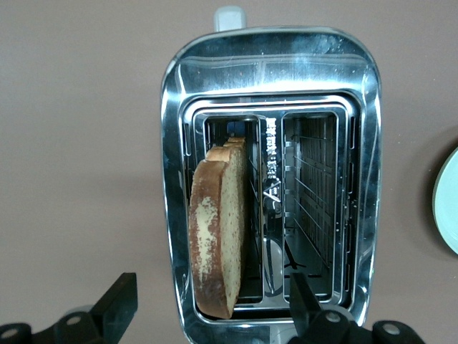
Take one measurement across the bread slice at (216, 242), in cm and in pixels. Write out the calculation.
Actual span ≈ 10.6 cm
Endpoints: (213, 316), (221, 147)
Span in the image = sqrt((221 - 213)^2 + (316 - 147)^2) = 169 px
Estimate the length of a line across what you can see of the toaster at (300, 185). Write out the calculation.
Actual span ≈ 15.0 cm
Endpoints: (163, 185), (380, 185)
Span in the image = 380 - 163 = 217 px
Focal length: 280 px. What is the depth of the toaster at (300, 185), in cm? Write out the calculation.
Depth = focal length * actual span / span in the image = 280 * 15.0 / 217 = 19.4 cm
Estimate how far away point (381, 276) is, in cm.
40.0
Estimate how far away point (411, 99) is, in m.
0.355
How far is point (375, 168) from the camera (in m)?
0.189
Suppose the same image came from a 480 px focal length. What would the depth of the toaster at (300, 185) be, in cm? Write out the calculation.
Depth = focal length * actual span / span in the image = 480 * 15.0 / 217 = 33.2 cm
